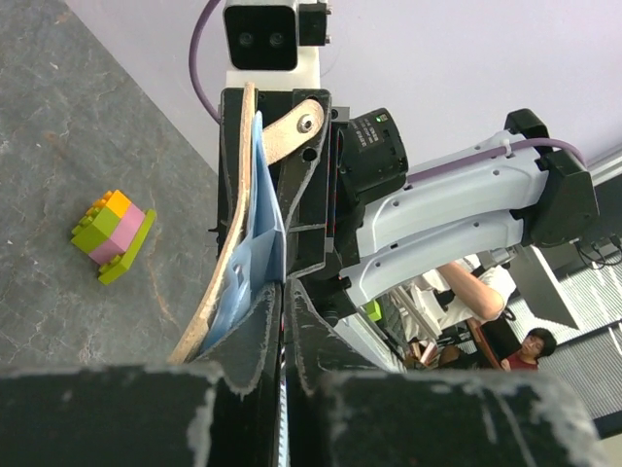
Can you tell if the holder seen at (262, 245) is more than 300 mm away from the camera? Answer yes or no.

no

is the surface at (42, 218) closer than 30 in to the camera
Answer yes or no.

yes

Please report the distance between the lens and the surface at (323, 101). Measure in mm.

It's 233 mm away.

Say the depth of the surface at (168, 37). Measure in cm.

The depth is 63 cm.

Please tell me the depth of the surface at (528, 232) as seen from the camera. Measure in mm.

About 442 mm from the camera.

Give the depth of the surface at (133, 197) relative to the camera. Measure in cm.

47 cm or so.

